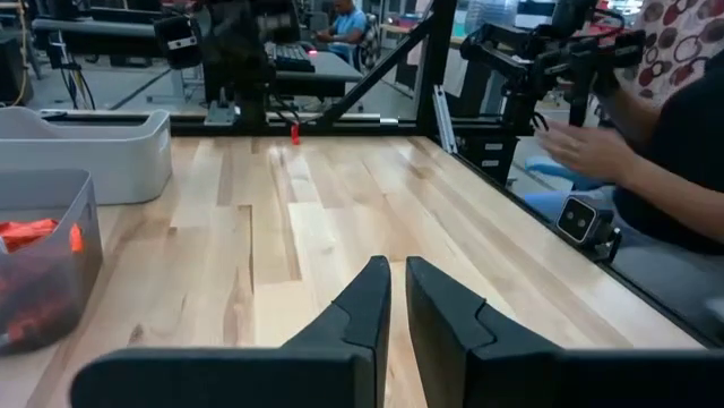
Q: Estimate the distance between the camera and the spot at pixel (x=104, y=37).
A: 0.907 m.
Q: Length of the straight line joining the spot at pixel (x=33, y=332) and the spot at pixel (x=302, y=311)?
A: 0.182 m.
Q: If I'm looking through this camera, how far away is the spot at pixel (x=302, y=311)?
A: 0.305 m.
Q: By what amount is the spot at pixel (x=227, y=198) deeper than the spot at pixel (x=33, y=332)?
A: 0.221 m.
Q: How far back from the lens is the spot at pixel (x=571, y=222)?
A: 0.430 m.
